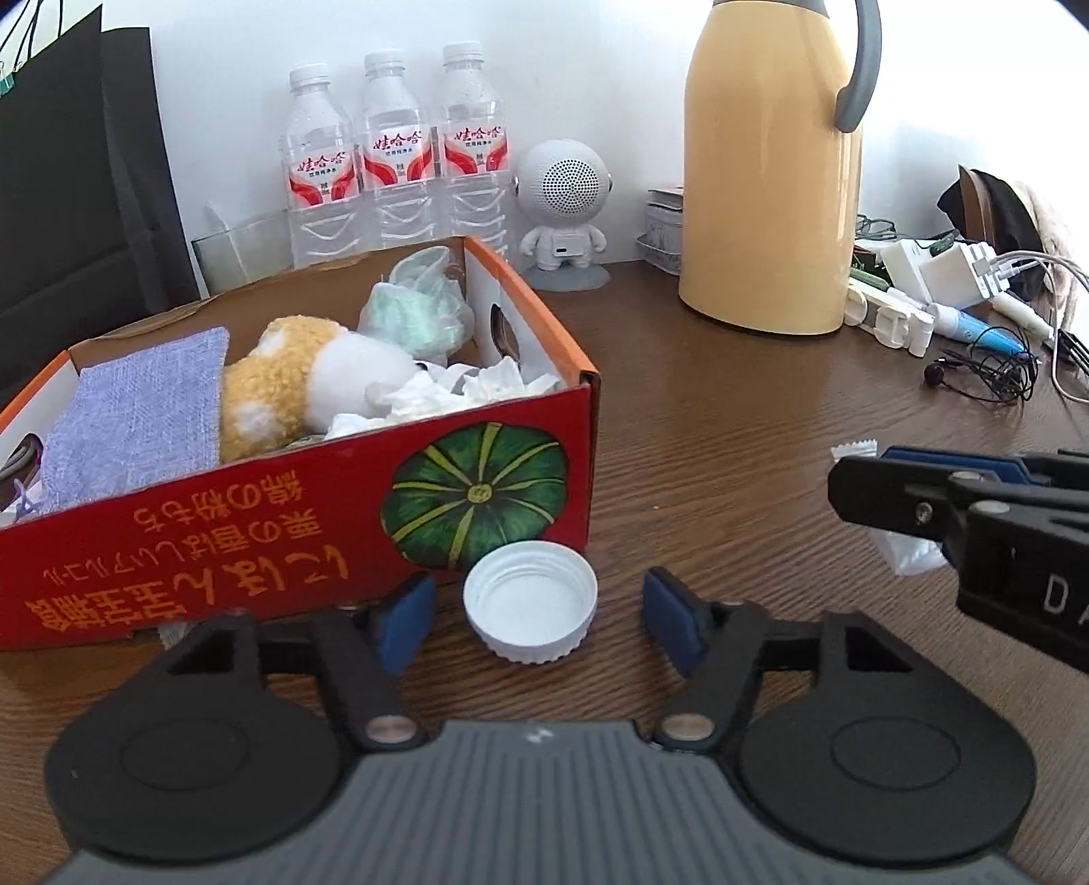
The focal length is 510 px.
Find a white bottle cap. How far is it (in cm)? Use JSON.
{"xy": [529, 604], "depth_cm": 14.9}
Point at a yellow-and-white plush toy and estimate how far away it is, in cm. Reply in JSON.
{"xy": [300, 389], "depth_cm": 21.4}
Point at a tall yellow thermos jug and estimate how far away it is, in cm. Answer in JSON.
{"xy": [770, 171], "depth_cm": 27.6}
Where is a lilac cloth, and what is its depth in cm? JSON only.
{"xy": [137, 416], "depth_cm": 17.8}
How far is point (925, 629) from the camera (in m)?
0.14
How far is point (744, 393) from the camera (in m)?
0.27
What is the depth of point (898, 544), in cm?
11.5
